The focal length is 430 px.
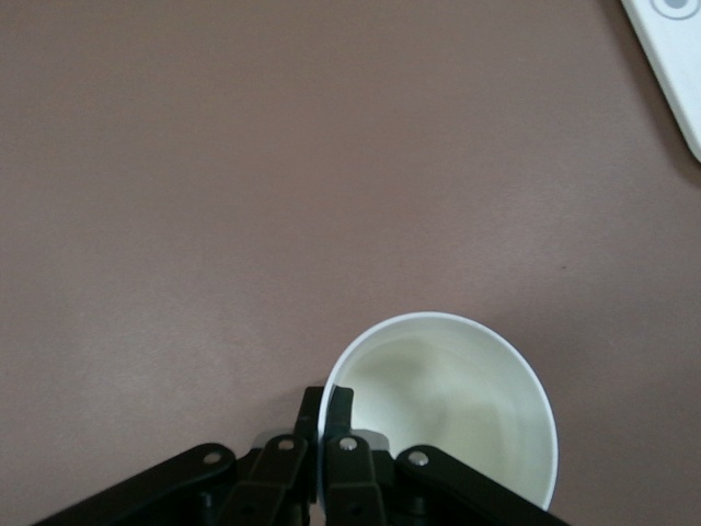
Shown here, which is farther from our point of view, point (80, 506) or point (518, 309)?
point (518, 309)

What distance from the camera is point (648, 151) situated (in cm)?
25.8

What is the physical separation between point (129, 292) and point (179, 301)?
0.101 feet

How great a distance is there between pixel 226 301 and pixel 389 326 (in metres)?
0.136

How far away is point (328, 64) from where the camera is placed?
0.902ft

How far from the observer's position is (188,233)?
0.838 ft

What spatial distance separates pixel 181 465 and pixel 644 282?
255 millimetres

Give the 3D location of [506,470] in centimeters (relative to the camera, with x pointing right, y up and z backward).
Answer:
(5.2, -7.0, -14.5)

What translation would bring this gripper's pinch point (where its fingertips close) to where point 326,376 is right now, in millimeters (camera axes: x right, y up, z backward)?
(-5, 1, -74)

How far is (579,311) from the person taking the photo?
0.792ft

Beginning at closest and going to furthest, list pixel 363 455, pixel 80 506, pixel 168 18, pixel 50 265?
pixel 80 506 → pixel 363 455 → pixel 50 265 → pixel 168 18

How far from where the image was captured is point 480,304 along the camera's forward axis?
243 millimetres

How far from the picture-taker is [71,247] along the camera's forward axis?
0.838ft

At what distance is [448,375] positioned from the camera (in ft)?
0.597

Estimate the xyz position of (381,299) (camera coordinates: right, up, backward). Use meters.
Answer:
(0.016, -0.018, -0.245)

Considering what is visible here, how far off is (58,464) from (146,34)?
270 millimetres

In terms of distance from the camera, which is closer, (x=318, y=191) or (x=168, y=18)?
(x=318, y=191)

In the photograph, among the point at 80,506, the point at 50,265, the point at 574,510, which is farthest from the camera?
the point at 50,265

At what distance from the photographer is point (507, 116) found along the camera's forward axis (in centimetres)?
26.5

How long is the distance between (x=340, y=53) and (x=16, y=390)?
281 millimetres

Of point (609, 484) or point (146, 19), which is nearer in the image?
point (609, 484)

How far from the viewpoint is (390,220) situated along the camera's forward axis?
0.254m

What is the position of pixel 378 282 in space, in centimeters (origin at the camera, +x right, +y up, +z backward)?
(1.4, -0.8, -24.7)

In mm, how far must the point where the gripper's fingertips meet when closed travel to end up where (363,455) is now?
53

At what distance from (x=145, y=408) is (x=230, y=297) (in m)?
0.077

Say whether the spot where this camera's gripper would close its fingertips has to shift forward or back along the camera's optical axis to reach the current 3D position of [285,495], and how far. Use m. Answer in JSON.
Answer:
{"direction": "back", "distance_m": 0.071}

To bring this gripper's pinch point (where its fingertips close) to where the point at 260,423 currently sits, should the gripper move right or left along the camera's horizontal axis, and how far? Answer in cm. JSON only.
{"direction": "left", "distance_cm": 4.2}
